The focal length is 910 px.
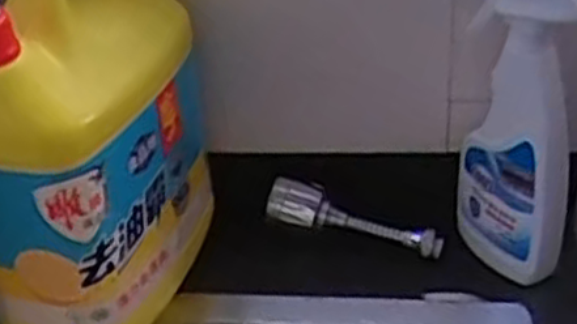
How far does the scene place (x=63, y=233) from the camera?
59.7 cm

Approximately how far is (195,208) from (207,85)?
0.627 ft

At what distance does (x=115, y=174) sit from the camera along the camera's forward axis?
60.8cm

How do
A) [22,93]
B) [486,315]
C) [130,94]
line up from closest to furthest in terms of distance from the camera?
[22,93] < [130,94] < [486,315]

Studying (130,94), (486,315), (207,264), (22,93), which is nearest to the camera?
(22,93)

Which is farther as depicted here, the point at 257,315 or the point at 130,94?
the point at 257,315

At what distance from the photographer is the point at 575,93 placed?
2.218ft

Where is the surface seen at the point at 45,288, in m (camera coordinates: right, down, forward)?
(-0.168, 0.087, 0.633)

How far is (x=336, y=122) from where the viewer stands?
86.4cm

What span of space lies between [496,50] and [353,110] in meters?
0.20

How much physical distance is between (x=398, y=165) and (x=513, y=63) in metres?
0.17

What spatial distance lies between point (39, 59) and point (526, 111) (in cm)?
36.7

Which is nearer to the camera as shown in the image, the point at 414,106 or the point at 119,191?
the point at 119,191

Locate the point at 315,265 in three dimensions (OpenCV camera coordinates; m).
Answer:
(0.024, 0.089, 0.791)

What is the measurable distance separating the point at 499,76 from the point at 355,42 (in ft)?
0.39

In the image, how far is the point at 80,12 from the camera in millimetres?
584

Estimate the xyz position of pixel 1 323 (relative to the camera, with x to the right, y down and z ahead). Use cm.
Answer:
(-20.8, 11.7, 66.8)

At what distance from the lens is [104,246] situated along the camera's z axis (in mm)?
618

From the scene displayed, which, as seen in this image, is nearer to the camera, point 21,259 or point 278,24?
point 21,259

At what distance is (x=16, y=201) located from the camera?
590mm

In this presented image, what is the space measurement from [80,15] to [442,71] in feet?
0.95

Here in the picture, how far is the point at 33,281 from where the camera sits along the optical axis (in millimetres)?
634

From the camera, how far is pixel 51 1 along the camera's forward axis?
579 mm
